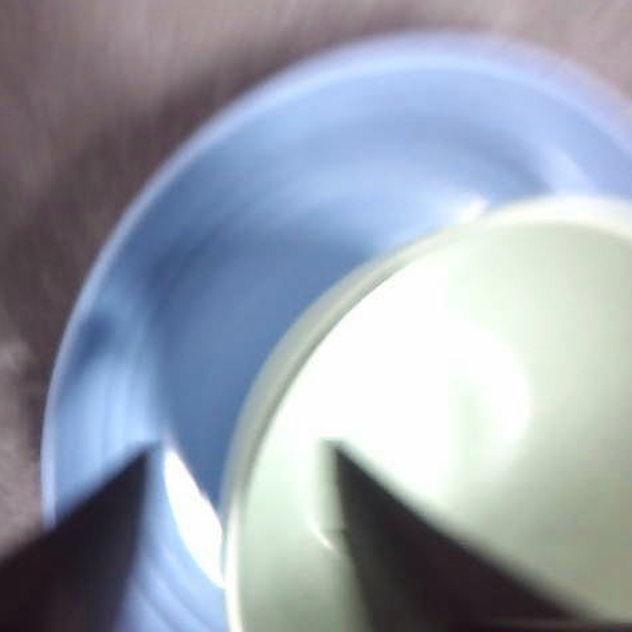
Q1. I want to touch the blue plate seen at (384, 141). How should I move, in my own frame?
A: left by 1.5 inches, then down by 2.2 inches, then forward by 2.6 inches
B: right by 1.5 inches, then up by 2.2 inches, then forward by 2.6 inches
C: left by 1.5 inches, then up by 2.2 inches, then forward by 2.6 inches
D: right by 1.5 inches, then down by 2.2 inches, then forward by 2.6 inches
A1. B: right by 1.5 inches, then up by 2.2 inches, then forward by 2.6 inches

